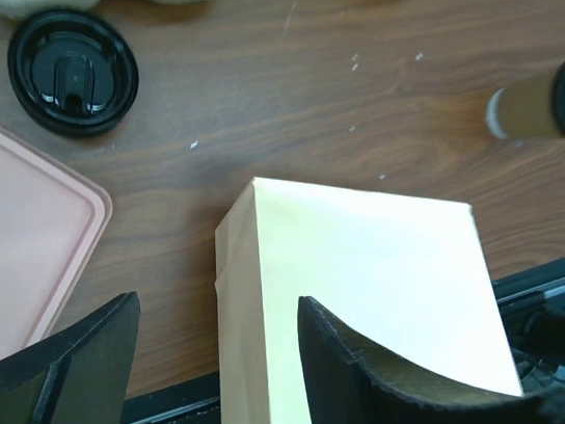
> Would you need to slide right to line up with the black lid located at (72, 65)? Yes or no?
No.
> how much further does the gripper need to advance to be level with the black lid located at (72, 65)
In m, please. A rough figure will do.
~0.22 m.
